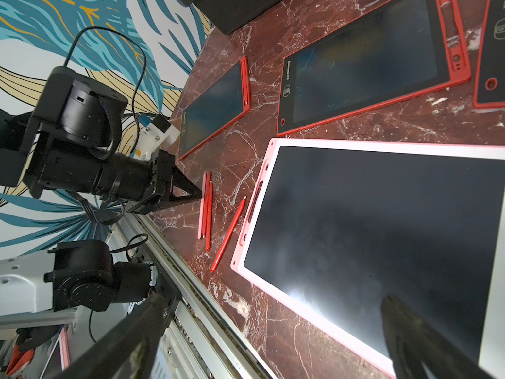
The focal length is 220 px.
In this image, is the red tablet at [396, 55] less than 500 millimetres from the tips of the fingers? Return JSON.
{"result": true}
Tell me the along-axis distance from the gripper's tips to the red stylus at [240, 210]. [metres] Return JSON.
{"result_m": 0.218}
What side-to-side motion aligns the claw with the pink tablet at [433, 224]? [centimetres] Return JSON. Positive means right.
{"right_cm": 13.8}
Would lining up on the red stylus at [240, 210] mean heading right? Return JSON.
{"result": false}
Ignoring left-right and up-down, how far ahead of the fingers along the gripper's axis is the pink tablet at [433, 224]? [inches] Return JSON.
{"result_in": 3.6}
